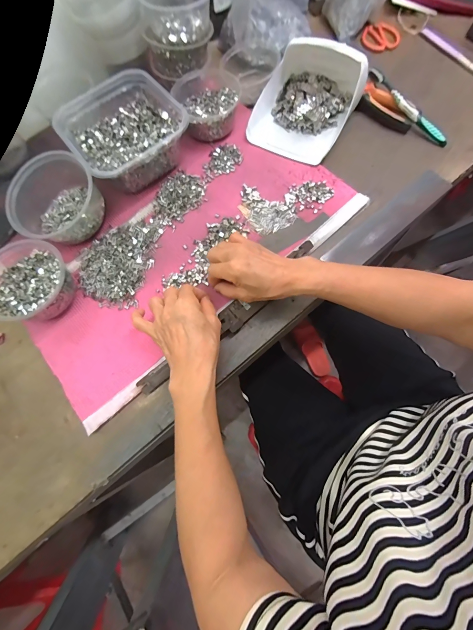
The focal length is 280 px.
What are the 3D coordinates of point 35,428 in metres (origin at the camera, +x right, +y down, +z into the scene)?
(-0.271, 0.154, 0.377)

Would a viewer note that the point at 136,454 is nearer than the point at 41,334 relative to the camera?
Yes

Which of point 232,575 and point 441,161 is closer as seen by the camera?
point 232,575

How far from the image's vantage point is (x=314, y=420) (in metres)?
0.527

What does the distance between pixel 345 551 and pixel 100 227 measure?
0.504 metres

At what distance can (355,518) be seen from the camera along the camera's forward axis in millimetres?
238

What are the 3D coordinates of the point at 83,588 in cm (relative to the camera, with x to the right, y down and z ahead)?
(-35.1, 62.7, 63.8)

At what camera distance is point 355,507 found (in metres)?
0.247

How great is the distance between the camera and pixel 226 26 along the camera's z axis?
0.532 metres

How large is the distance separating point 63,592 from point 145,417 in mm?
569

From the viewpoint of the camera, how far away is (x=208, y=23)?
0.449 meters

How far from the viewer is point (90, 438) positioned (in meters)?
0.370

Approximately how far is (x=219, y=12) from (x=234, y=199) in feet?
1.405

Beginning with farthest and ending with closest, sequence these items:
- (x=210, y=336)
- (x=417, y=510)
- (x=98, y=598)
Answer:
(x=98, y=598) > (x=210, y=336) > (x=417, y=510)

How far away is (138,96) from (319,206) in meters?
0.354

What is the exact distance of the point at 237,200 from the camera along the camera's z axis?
0.455m

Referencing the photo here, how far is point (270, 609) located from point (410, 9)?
981 millimetres

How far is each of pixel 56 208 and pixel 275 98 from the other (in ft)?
1.391

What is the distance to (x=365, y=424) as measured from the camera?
1.476ft

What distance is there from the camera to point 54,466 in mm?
363

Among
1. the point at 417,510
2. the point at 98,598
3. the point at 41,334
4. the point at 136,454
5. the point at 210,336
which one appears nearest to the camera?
the point at 417,510

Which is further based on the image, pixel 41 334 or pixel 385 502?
pixel 41 334

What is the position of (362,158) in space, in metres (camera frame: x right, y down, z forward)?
(0.214, -0.266, 0.475)
